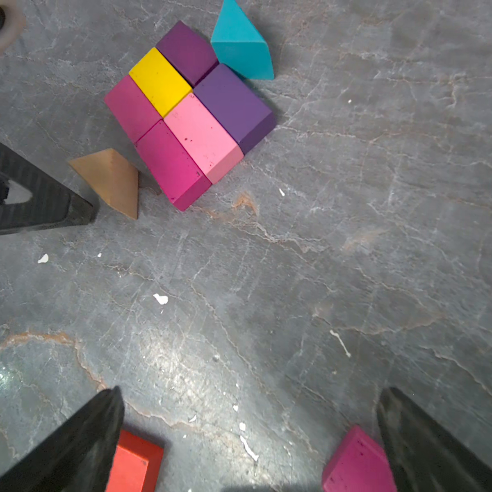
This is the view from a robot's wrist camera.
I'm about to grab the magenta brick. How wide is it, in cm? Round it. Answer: About 3 cm across.
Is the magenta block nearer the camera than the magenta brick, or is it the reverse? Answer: The magenta block, it seems.
